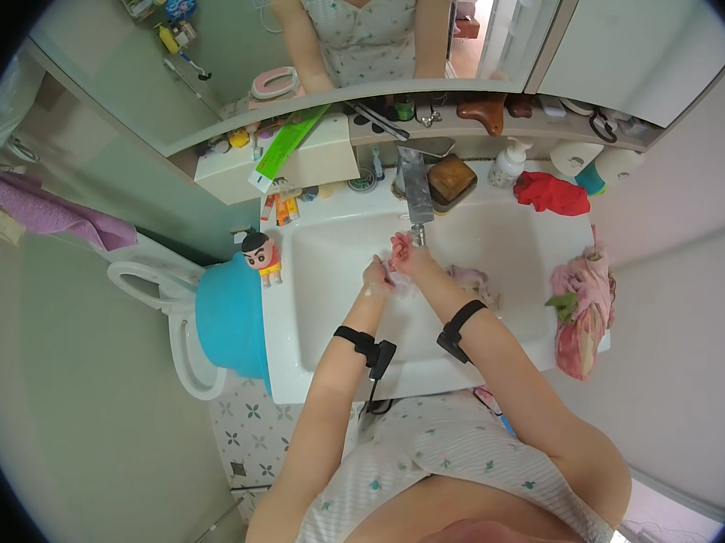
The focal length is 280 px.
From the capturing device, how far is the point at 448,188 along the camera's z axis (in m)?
0.504

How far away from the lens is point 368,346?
44.4cm

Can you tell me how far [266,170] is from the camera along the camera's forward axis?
317 millimetres

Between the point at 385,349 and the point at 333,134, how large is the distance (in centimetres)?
34.4

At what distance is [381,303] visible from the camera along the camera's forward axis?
19.88 inches

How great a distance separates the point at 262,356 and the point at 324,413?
0.302m

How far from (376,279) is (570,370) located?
0.441 metres

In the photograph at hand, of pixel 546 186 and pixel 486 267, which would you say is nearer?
pixel 546 186

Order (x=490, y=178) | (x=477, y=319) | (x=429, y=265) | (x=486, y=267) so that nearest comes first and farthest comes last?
(x=477, y=319)
(x=429, y=265)
(x=490, y=178)
(x=486, y=267)

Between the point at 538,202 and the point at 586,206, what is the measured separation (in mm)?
148

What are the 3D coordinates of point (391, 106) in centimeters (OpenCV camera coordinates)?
(3.2, -19.8, 29.2)

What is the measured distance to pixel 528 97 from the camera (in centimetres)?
27.5

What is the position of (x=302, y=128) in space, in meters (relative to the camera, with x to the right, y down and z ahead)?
(-0.076, -0.176, 0.307)

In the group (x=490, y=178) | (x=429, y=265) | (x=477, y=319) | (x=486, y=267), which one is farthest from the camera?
(x=486, y=267)

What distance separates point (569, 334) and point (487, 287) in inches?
9.24

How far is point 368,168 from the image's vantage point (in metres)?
0.573

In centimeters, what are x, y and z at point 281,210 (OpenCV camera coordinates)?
(-17.9, -13.4, 58.6)

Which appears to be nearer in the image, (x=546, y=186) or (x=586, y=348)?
(x=586, y=348)

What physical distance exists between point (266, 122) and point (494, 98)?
0.976ft

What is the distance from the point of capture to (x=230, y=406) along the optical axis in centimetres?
133.2

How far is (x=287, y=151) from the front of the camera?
308 millimetres

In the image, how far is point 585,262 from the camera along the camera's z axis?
1.514ft
